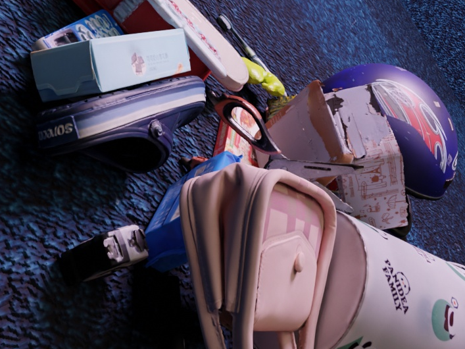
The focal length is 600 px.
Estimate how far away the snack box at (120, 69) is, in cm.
62.5
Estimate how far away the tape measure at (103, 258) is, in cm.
54.2
